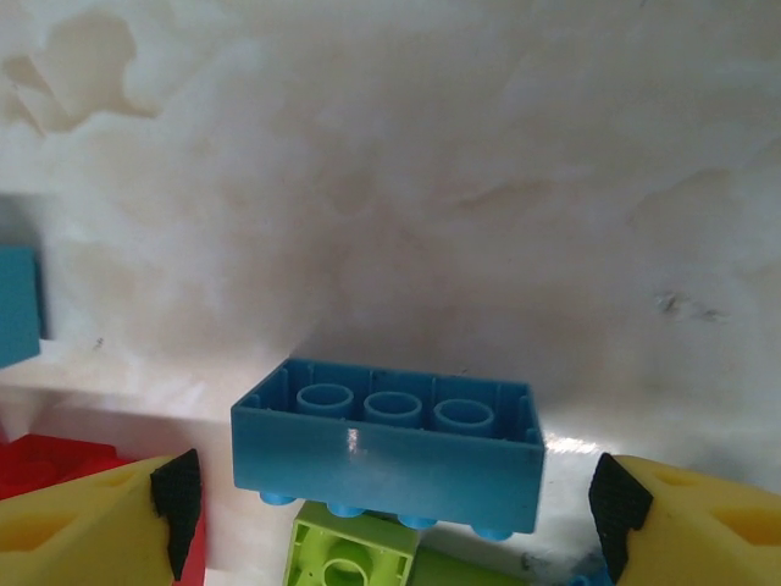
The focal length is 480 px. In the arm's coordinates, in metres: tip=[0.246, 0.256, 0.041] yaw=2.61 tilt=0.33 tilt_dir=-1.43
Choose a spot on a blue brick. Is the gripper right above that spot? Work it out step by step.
Blue brick: pixel (419, 464)
Going straight down, the gripper lands at: (397, 470)
Error right in the image ≈ 0.003 m
Error up in the image ≈ 0.002 m
Image right, in the arm's axes = (cos(yaw), sin(yaw)) = (cos(2.61), sin(2.61)) = (-0.862, 0.507)
Image up, in the arm's axes = (-sin(yaw), cos(yaw)) = (-0.507, -0.862)
Move = error right · image right + error up · image up = 0.003 · (-0.862, 0.507) + 0.002 · (-0.507, -0.862) = (-0.004, 0.000) m
New position = tip + move = (0.246, 0.256) + (-0.004, 0.000) = (0.242, 0.256) m
Distance to move = √((-0.004)² + 0.000²) = 0.004 m
Lined up (within 0.02 m)? 0.004 < 0.02, so yes
